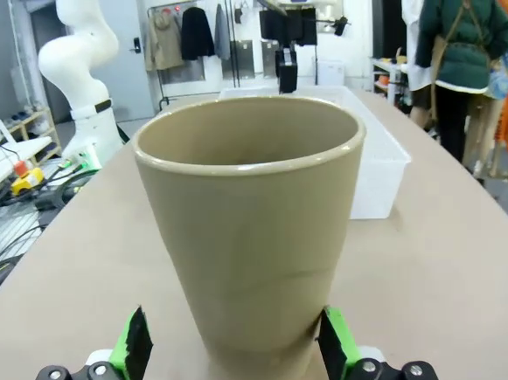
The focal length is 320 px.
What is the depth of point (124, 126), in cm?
372.4
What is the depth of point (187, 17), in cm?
313.9
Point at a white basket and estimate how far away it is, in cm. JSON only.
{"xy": [378, 188], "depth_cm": 28.6}
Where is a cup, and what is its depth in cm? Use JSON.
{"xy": [249, 178], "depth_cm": 7.5}
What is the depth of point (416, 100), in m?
1.803
